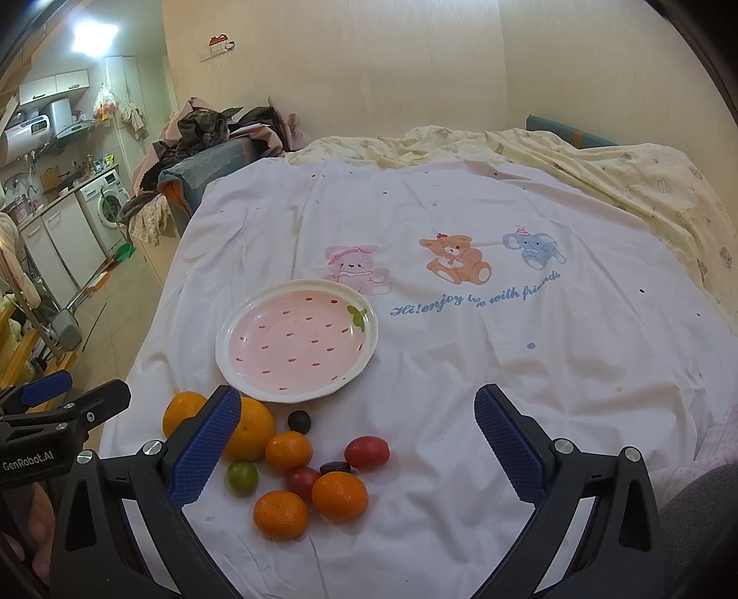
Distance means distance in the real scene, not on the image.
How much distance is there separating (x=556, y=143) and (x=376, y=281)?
3.639ft

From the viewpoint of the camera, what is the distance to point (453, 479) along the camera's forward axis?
7.41 inches

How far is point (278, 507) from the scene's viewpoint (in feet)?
0.56

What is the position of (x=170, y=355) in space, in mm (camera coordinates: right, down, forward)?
(-240, 62, 304)

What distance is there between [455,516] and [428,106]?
1838mm

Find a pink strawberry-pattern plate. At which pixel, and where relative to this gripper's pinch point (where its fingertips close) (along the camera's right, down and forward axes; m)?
[364,341], offset (0.006, 0.003, 0.198)

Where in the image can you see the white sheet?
[461, 221]

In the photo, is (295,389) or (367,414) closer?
(367,414)

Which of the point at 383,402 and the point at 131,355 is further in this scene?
the point at 131,355

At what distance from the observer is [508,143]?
937mm

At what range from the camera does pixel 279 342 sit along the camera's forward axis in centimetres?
35.2

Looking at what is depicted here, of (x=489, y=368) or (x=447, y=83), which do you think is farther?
(x=447, y=83)

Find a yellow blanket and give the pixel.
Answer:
[599, 161]

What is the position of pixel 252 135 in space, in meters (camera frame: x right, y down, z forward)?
(-0.391, -0.632, 0.860)

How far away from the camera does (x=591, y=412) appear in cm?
21.0

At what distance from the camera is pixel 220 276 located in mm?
444

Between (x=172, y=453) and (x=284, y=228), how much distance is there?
0.55m

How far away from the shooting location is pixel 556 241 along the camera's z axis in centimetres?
43.3

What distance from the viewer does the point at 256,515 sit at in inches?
6.55

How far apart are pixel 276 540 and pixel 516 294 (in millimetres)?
403
